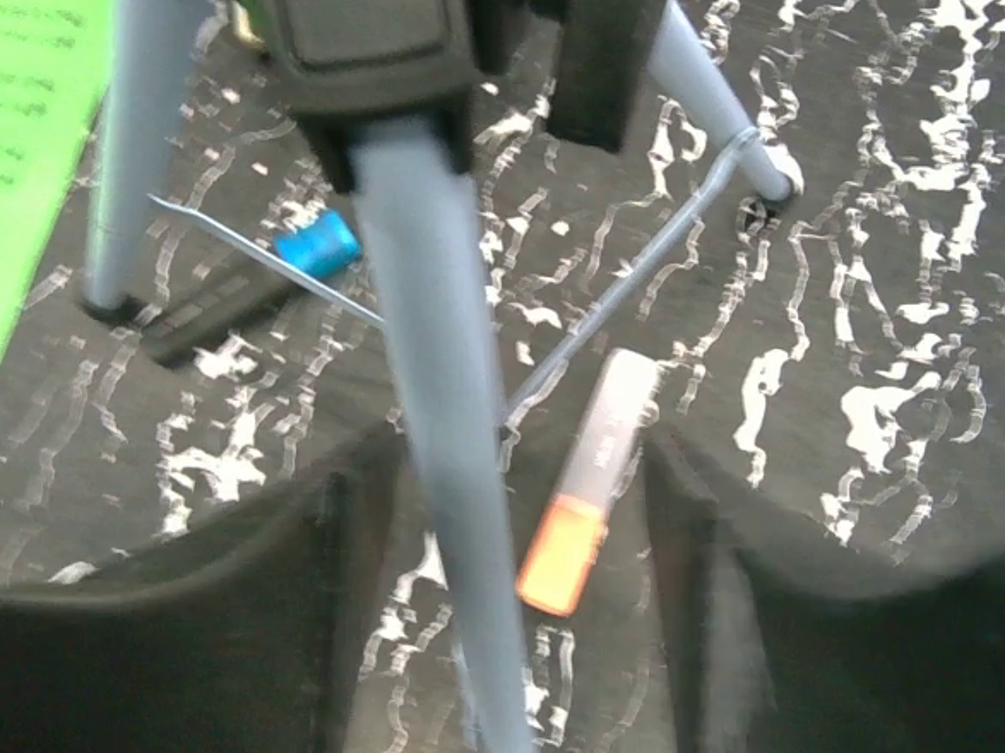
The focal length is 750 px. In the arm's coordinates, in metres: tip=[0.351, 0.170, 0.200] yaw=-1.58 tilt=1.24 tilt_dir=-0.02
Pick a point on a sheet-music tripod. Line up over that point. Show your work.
Sheet-music tripod: pixel (391, 12)
Where the gripper would land: (516, 437)
Error right in the picture ≈ -0.008 m
Error up in the picture ≈ 0.016 m
Picture right, in the arm's axes = (cos(yaw), sin(yaw)) = (cos(-1.58), sin(-1.58)) = (-0.009, -1.000)
Picture up, in the arm's axes = (-sin(yaw), cos(yaw)) = (1.000, -0.009)
Move = error right × picture right + error up × picture up = -0.008 × (-0.009, -1.000) + 0.016 × (1.000, -0.009) = (0.016, 0.008) m
Goal = tip + move = (0.351, 0.170) + (0.016, 0.008) = (0.367, 0.178) m
Length of the move = √(0.016² + 0.008²) = 0.018 m
Lined up before moving (within 0.02 m)? 0.018 < 0.02, so yes
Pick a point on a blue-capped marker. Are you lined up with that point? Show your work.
Blue-capped marker: pixel (243, 291)
Where the gripper would land: (516, 437)
Error right in the picture ≈ -0.131 m
Error up in the picture ≈ 0.111 m
Picture right, in the arm's axes = (cos(yaw), sin(yaw)) = (cos(-1.58), sin(-1.58)) = (-0.009, -1.000)
Picture up, in the arm's axes = (-sin(yaw), cos(yaw)) = (1.000, -0.009)
Move = error right × picture right + error up × picture up = -0.131 × (-0.009, -1.000) + 0.111 × (1.000, -0.009) = (0.112, 0.130) m
Goal = tip + move = (0.351, 0.170) + (0.112, 0.130) = (0.463, 0.300) m
Length of the move = √(0.112² + 0.130²) = 0.172 m
Lined up (within 0.02 m)? 0.172 ≥ 0.02, so no
